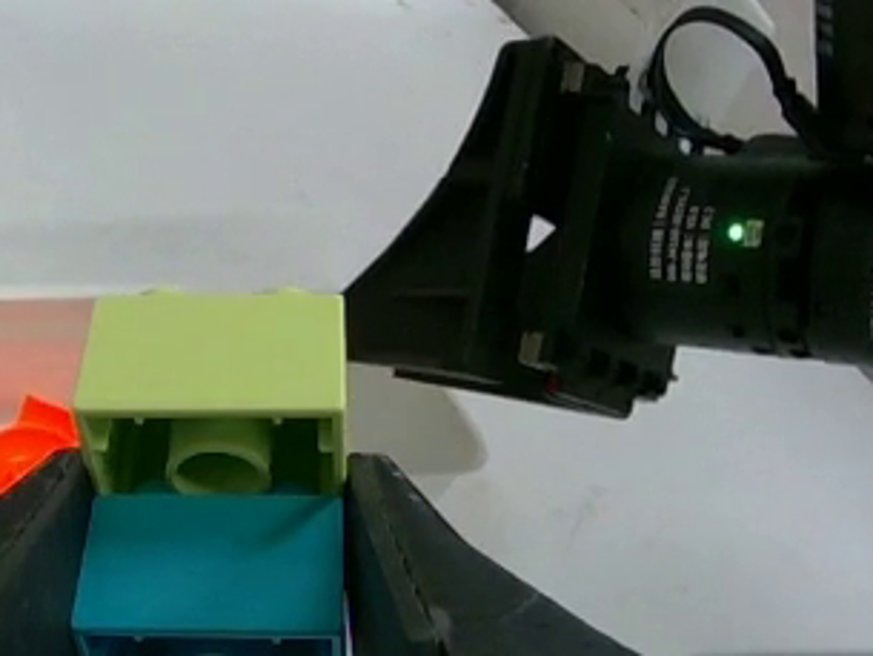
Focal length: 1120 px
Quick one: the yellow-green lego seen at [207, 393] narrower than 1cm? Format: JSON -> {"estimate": false}
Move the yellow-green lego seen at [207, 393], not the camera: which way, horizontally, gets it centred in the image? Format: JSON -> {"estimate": "right"}
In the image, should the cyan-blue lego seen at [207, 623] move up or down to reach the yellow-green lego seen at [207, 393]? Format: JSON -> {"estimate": "up"}
